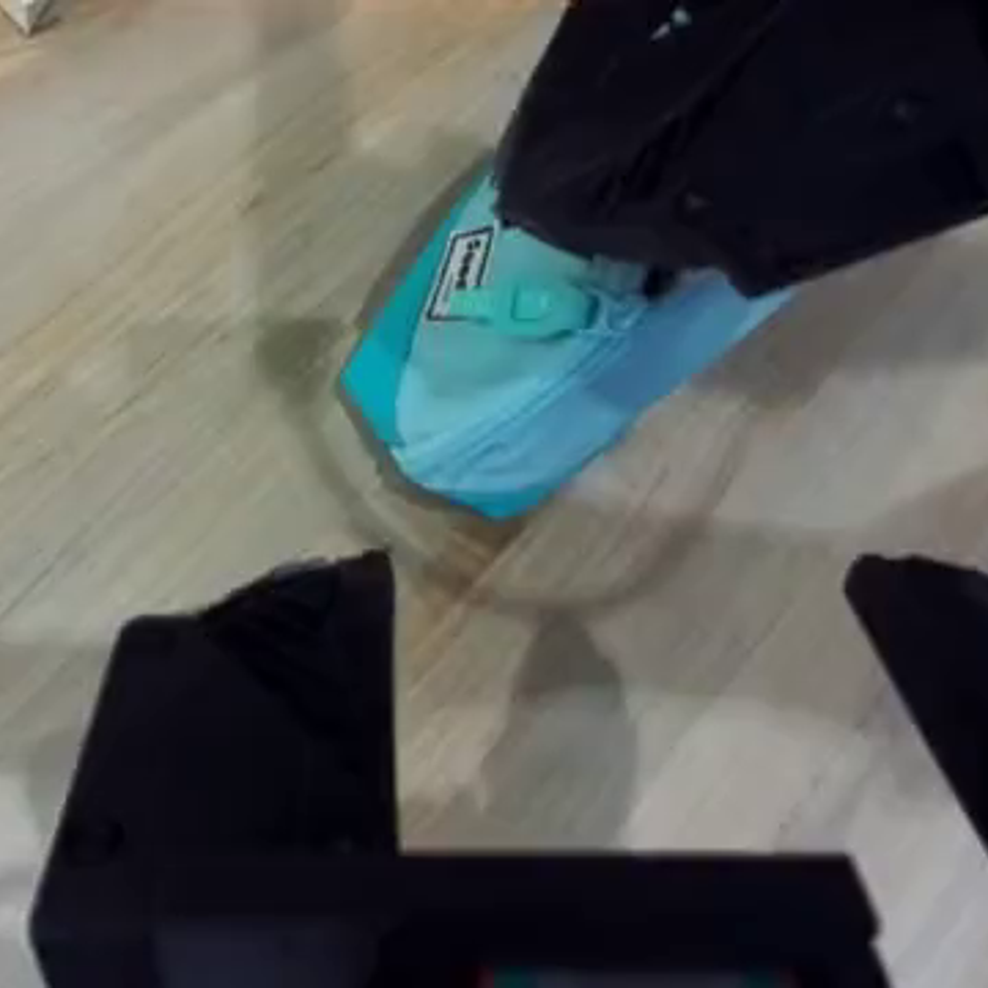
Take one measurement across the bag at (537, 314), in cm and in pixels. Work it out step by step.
Actual span ~ 9.3 cm
Opposite edges: (450, 206), (628, 426)
Span in the image = sqrt((628 - 450)**2 + (426 - 206)**2) = 283 px
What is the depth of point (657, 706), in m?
0.345
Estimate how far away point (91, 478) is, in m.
0.307
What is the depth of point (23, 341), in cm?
31.0
